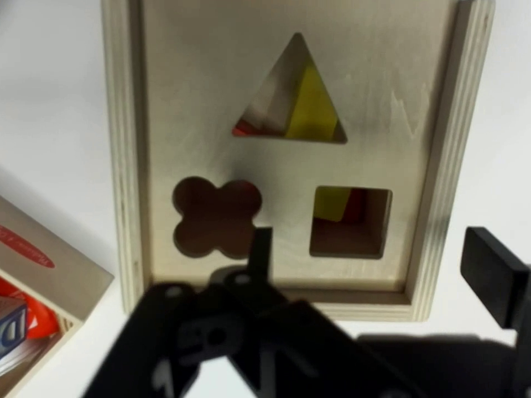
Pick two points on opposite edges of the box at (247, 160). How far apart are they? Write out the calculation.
Physical span: about 14.1 cm
Endpoints: (113, 160), (461, 160)
Span in the image = 461 - 113 = 348 px
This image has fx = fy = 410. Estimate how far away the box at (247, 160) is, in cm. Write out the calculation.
Depth = focal length * physical span / span in the image = 410 * 14.1 / 348 = 16.6 cm
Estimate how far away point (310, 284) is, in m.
0.194
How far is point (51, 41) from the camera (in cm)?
27.0
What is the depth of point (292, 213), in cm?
18.1
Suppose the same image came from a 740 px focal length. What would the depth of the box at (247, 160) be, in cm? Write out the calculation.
Depth = focal length * physical span / span in the image = 740 * 14.1 / 348 = 30.0 cm
